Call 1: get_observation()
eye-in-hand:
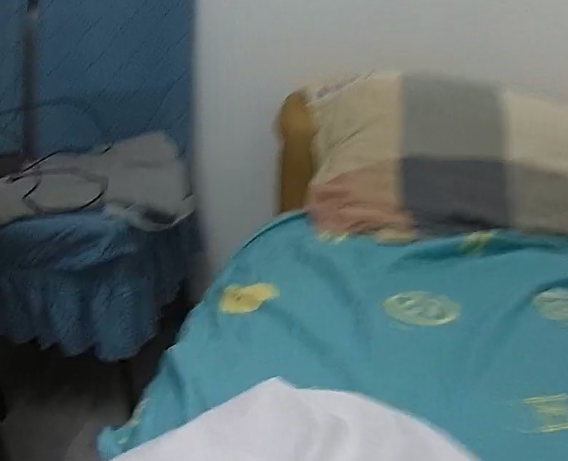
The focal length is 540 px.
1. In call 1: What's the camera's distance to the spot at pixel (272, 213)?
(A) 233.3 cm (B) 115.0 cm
(B)
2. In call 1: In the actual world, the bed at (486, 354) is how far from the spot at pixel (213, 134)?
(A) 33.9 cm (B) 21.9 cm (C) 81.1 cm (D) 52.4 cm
(C)
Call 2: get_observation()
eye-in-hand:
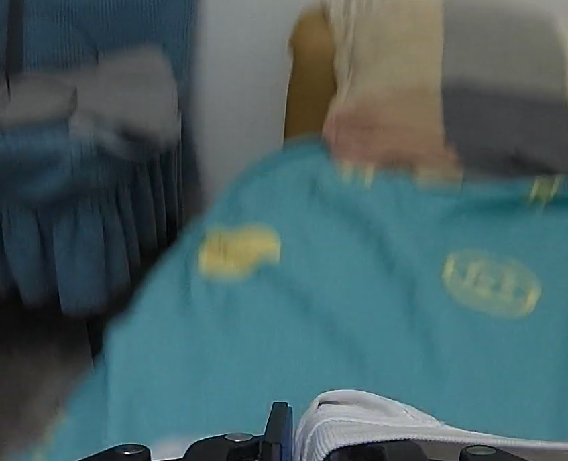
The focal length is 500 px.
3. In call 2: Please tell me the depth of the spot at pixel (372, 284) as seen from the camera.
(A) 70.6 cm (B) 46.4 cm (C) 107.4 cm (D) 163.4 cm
(B)
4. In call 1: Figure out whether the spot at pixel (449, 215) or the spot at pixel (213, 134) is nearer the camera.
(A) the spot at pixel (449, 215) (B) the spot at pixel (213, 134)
(A)
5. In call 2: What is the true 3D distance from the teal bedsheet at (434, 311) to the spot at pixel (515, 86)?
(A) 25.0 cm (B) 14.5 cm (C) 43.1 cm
(C)
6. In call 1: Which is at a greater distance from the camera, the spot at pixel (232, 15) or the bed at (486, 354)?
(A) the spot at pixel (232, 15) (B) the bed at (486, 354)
(A)
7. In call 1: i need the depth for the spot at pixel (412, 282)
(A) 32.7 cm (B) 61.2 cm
(B)
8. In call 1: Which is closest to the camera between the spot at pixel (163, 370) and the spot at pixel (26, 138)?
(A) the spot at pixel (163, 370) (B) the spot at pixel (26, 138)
(A)
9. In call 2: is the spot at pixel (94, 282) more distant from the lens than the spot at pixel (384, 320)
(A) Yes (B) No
(A)
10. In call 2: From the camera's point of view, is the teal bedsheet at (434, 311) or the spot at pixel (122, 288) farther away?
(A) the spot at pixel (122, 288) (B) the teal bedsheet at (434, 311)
(A)
